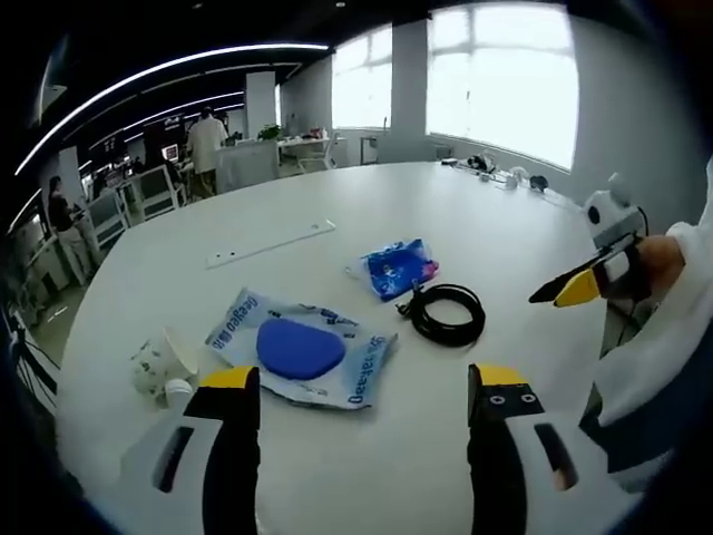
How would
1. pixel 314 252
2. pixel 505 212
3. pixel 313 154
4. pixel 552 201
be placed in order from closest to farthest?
1. pixel 314 252
2. pixel 505 212
3. pixel 552 201
4. pixel 313 154

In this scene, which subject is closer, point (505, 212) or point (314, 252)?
point (314, 252)

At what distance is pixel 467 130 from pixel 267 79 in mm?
4863

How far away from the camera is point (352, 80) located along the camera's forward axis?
3078mm

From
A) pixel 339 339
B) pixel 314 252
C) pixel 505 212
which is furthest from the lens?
pixel 505 212

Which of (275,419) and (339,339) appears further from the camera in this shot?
(339,339)

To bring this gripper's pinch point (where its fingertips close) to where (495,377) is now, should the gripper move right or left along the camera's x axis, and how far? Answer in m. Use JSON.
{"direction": "right", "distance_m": 0.059}

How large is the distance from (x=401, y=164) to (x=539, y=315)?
1.149m

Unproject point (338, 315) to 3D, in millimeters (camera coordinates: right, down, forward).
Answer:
(-33, 65, 292)

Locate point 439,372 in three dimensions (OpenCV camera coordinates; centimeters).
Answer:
(8.3, 12.0, 23.1)

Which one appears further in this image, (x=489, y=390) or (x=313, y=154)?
(x=313, y=154)

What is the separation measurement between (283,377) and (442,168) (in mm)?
1334

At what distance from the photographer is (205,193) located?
7.193 feet

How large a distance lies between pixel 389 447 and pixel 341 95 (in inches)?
181.64

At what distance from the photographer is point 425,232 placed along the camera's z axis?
1.695ft

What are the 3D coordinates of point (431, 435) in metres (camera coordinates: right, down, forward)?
(0.063, 0.160, 0.171)

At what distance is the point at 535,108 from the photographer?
4.486 ft

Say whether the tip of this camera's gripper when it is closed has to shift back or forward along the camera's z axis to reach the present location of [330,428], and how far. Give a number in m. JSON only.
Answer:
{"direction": "forward", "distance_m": 0.055}

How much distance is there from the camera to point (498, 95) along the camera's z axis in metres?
1.590

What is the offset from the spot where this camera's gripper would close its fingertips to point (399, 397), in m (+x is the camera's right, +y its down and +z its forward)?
(0.038, 0.084, 0.085)

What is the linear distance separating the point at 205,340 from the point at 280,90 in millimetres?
7129

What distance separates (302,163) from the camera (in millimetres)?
2574

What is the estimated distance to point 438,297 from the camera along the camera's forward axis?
0.332 metres

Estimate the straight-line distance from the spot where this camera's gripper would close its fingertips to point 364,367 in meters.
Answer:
0.109

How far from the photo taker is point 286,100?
4.942 metres

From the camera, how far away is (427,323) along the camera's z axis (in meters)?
0.280

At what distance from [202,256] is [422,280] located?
0.451 meters
